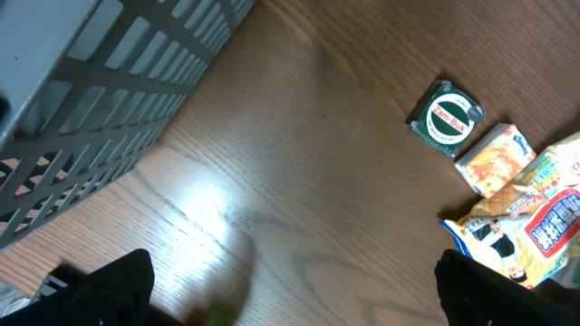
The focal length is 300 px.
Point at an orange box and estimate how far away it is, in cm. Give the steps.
Pixel: (494, 158)
Opposite edges: (479, 141), (513, 177)
Apparent size = sqrt((513 - 479)**2 + (177 - 141)**2) = 50 px
Real size ~ 5.6 cm
Distance = focal length * real size / apparent size = 300 * 5.6 / 50 = 33.6 cm
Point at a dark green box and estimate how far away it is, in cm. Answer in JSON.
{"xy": [445, 118], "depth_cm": 32.7}
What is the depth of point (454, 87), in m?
0.32
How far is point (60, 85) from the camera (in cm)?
10.6
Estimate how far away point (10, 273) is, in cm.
35.5
